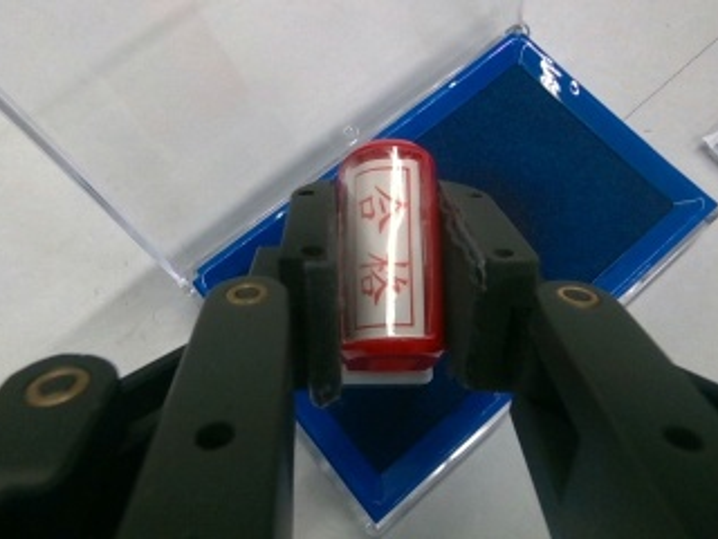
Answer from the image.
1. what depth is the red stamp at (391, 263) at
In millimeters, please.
100
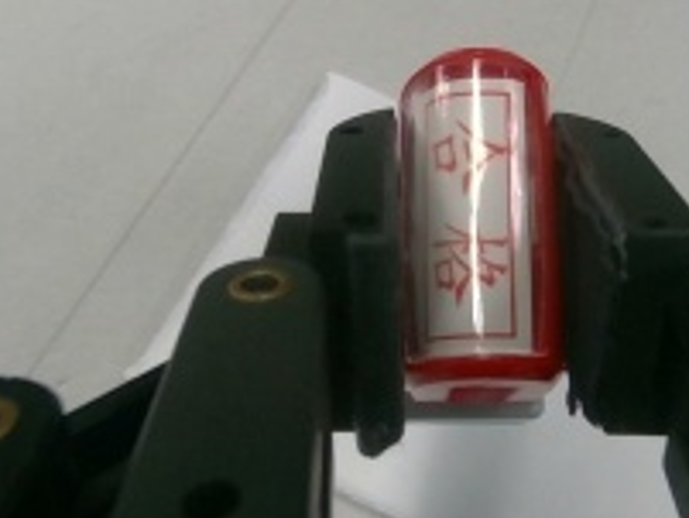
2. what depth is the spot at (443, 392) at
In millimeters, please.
101
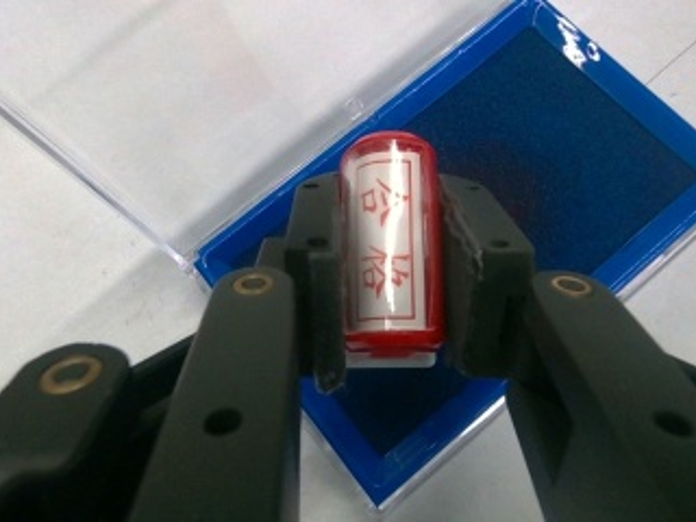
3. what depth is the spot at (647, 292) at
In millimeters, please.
136
